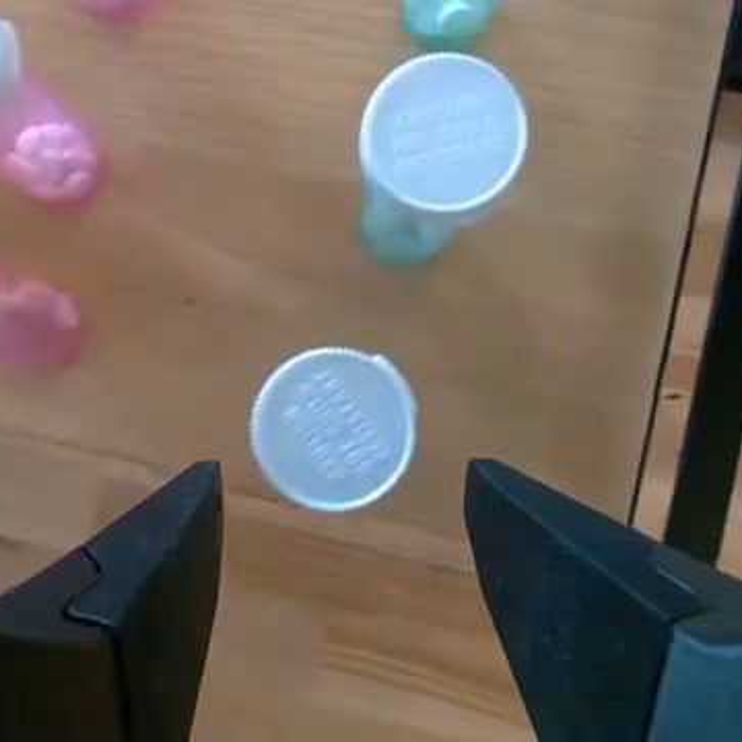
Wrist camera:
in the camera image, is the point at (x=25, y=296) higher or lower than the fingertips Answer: In the camera image, the point at (x=25, y=296) appears higher than the fingertips.
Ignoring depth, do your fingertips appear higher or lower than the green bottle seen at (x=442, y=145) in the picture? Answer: In the picture, the fingertips appear lower than the green bottle seen at (x=442, y=145).
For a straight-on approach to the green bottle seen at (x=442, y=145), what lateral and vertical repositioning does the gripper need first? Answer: Approximately 1.3 centimeters right and 5.2 centimeters up.
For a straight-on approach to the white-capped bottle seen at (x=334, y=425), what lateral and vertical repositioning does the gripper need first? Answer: Approximately 0.4 centimeters left and 1.5 centimeters up.
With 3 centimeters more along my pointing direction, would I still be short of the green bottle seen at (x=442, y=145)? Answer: No.
